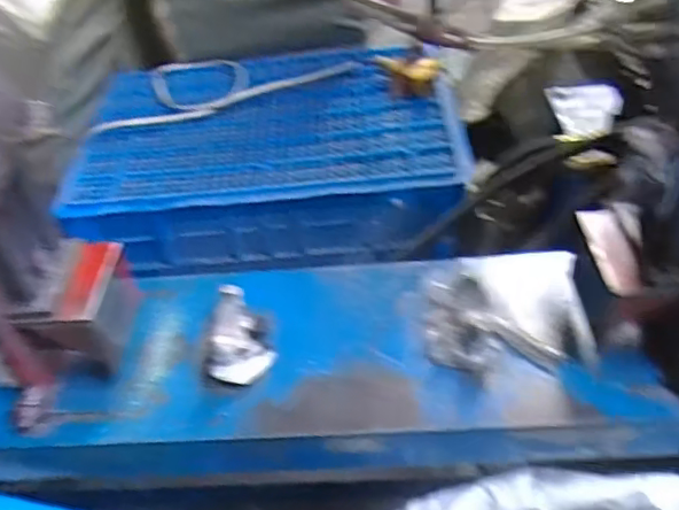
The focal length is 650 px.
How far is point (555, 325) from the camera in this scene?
0.60 meters

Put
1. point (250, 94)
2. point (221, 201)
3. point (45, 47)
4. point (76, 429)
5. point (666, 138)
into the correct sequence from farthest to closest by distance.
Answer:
point (250, 94)
point (221, 201)
point (45, 47)
point (76, 429)
point (666, 138)

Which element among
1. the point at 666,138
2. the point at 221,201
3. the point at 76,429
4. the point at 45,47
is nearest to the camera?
the point at 666,138

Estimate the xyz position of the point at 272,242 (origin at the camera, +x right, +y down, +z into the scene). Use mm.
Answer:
(-108, -19, 1057)

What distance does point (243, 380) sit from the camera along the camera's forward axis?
1.902 feet

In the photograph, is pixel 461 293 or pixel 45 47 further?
pixel 45 47

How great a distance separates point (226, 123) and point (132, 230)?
0.25m

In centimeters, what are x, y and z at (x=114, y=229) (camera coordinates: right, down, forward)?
(-34.9, -4.0, 101.5)

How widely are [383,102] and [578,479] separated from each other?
0.73m

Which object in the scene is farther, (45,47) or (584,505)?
(45,47)

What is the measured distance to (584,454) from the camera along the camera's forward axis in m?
0.56

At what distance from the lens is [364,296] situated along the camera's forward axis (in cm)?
64.8

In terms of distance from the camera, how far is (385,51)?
1.23 metres

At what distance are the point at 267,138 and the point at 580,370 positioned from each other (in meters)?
0.68

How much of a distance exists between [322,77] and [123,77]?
373mm

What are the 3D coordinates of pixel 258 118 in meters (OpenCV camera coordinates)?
(-0.139, -0.234, 1.127)

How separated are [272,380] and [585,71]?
90.9 cm

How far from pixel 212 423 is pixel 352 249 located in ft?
1.80

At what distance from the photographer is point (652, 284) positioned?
0.50m

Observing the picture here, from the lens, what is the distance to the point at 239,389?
57.9 cm

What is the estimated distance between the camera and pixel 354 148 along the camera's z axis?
1.05 m

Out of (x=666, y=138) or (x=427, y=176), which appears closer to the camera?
(x=666, y=138)

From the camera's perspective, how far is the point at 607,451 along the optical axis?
0.55 meters
